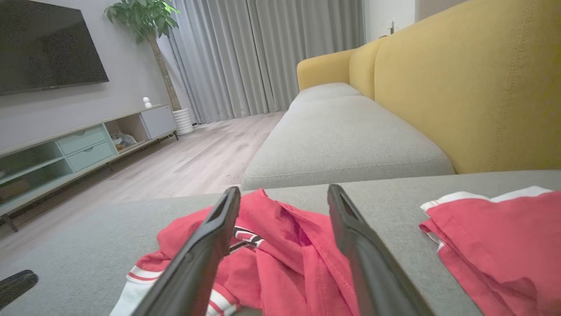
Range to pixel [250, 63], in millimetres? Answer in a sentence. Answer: The camera is separated from pixel [250, 63] by 3448 millimetres.
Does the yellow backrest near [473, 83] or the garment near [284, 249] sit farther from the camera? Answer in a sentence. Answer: Between the yellow backrest near [473, 83] and the garment near [284, 249], the one lying at greater depth is the yellow backrest.
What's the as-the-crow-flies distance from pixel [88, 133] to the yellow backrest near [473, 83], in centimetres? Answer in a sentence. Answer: Between pixel [88, 133] and the yellow backrest near [473, 83], the distance is 252.2 centimetres.
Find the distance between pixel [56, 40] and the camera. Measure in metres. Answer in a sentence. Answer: From where the picture was taken, pixel [56, 40] is about 1.826 metres away.
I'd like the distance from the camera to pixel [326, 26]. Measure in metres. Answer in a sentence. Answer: Pixel [326, 26] appears at a camera distance of 3.087 metres.
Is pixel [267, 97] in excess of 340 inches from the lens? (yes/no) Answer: no
